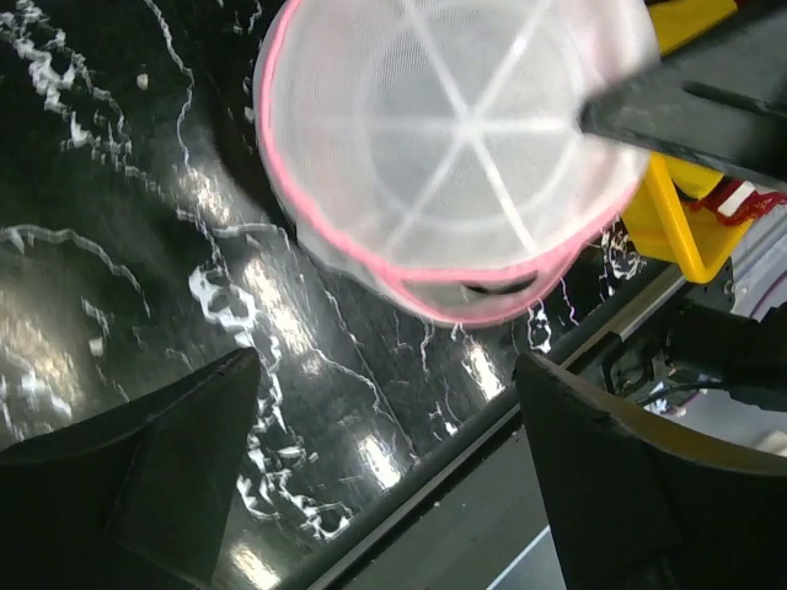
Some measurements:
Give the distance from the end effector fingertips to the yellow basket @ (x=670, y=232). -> About 292 mm.
